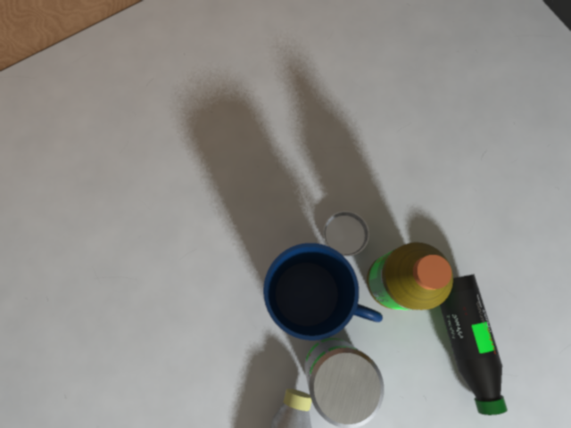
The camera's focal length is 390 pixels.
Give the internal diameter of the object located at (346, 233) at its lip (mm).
About 54 millimetres.
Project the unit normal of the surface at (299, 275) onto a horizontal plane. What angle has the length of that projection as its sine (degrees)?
About 0°.
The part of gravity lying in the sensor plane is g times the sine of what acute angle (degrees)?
About 13°.
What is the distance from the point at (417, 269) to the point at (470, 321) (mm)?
About 134 millimetres.
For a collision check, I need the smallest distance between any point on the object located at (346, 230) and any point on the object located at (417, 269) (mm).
About 20 millimetres.
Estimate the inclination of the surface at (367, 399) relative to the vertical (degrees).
About 90°.
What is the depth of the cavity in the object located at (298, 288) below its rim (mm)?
About 109 millimetres.
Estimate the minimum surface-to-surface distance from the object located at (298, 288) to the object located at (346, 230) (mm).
About 18 millimetres.
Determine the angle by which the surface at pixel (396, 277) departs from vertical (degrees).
About 36°.
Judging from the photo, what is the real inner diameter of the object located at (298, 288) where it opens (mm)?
About 82 millimetres.
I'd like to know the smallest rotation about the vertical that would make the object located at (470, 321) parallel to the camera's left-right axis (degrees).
About 79°.
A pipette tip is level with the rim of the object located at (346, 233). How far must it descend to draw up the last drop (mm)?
About 10 millimetres.
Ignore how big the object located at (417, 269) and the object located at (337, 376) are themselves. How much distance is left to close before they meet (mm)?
About 60 millimetres.
